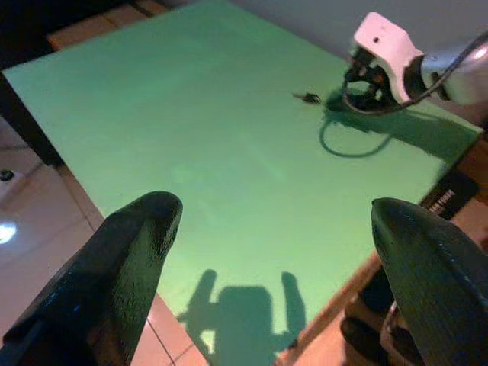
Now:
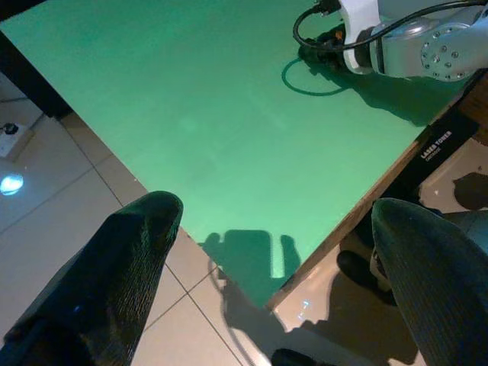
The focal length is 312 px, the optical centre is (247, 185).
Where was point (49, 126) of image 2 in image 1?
[46, 175]
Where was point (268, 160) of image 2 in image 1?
[266, 209]
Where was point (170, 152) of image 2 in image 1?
hidden
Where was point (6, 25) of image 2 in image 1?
[11, 72]
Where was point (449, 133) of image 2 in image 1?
[451, 192]
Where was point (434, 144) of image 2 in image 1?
[437, 203]
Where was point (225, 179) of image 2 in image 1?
[218, 229]
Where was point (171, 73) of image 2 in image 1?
[168, 119]
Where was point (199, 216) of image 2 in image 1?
[186, 270]
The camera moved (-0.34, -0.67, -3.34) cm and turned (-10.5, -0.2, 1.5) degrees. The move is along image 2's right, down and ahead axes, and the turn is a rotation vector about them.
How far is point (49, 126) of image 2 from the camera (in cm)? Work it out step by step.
In image 1: (46, 175)
Lens distortion: small
Corrected for the turn = (46, 175) rotated by (10.5, 0.2, -1.5) degrees = (42, 122)
Parallax in x = 42 - 49 = -7 px, too small to triangulate
Estimated depth ≈ 103.3 cm
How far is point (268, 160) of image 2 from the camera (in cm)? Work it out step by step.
In image 1: (266, 209)
Lens distortion: small
Corrected for the turn = (266, 209) rotated by (10.5, 0.2, -1.5) degrees = (267, 151)
Parallax in y = 151 - 160 = -9 px, too small to triangulate
Estimated depth ≈ 37.3 cm
